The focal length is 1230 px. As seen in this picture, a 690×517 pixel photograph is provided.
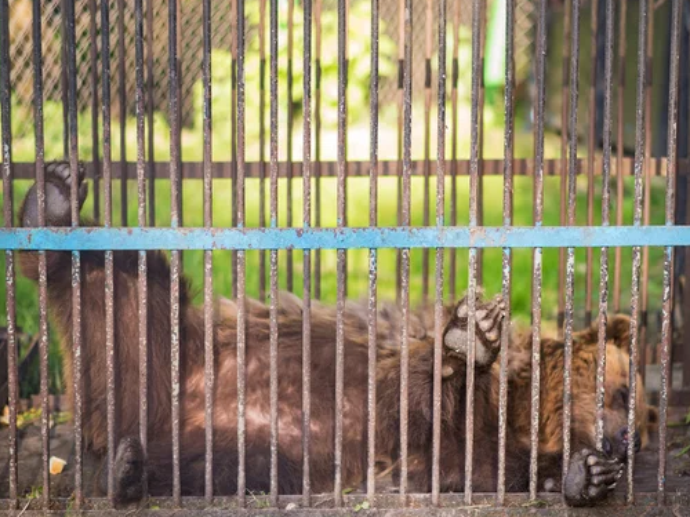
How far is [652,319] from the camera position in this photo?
798cm

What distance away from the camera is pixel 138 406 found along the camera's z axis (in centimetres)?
477

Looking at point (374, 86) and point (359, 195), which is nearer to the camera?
point (374, 86)

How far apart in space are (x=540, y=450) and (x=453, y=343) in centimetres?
90

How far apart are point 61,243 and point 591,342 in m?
2.39

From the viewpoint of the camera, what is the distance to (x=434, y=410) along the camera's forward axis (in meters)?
4.30

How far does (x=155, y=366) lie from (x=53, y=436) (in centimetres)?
109

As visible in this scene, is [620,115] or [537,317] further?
[620,115]

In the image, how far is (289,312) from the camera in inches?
203

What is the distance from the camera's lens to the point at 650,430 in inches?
223

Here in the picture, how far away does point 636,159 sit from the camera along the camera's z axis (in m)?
4.21

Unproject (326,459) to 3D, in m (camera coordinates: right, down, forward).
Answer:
(-0.07, 0.79, 4.87)

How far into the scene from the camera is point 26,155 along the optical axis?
9.56m

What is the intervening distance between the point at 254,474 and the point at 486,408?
960mm

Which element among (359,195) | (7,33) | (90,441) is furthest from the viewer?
(359,195)

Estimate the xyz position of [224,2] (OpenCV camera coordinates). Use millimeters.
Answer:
(-718, -1526, 7344)

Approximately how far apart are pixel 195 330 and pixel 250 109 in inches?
186

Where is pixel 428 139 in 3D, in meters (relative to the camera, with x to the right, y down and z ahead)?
(0.37, -0.53, 5.53)

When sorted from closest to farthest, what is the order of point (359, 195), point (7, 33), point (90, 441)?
point (7, 33)
point (90, 441)
point (359, 195)

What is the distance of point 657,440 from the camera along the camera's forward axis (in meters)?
5.62

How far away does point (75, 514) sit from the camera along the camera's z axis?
4275 millimetres

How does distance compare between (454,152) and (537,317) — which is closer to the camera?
(537,317)

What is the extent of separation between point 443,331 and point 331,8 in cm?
556
